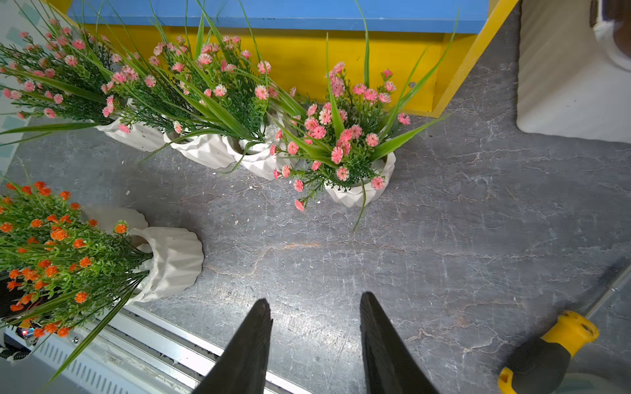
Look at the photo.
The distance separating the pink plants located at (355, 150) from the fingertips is 0.12 meters.
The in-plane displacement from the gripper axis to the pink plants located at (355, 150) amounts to 0.03 meters to the right and 0.04 meters up.
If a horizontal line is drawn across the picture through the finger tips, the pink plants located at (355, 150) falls above it.
